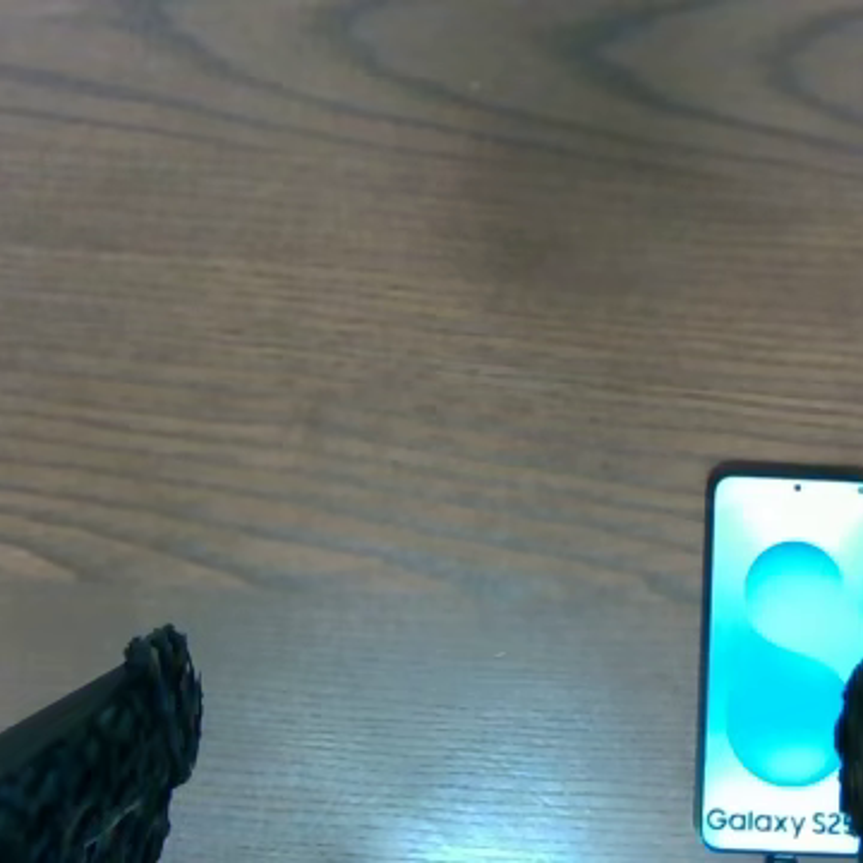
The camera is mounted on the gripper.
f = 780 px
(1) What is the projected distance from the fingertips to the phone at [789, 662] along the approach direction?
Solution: To be level with the phone at [789, 662], the gripper must still advance 18.0 cm.
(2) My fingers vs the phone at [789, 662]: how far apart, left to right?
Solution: The lateral move that lines the hand up with the phone at [789, 662] is 11.4 cm right.
